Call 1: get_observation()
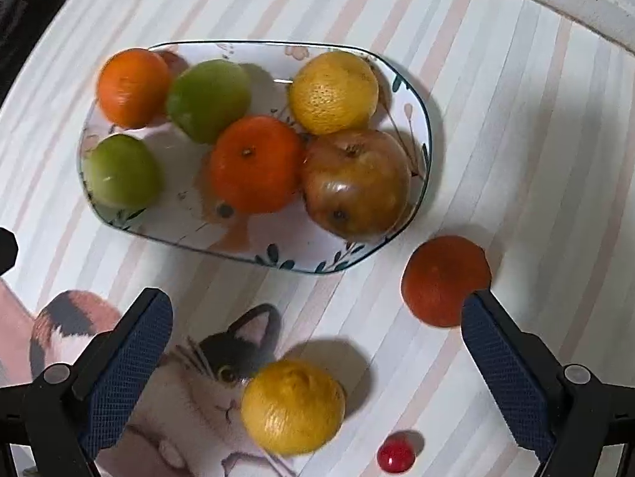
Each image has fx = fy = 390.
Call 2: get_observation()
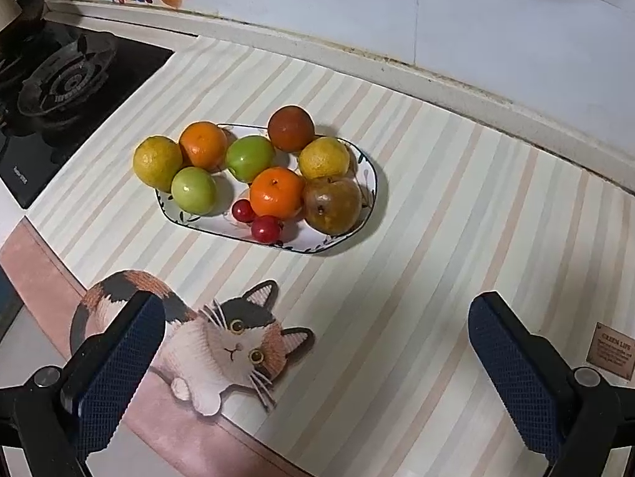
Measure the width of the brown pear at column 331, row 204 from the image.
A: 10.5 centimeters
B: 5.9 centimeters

B

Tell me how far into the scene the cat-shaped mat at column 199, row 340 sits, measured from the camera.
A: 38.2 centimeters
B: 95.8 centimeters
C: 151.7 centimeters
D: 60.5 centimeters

A

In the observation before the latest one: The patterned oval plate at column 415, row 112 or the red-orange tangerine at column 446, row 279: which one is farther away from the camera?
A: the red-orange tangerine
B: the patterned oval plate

B

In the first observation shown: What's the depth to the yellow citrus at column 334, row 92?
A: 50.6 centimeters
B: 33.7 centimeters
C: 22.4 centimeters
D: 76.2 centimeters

C

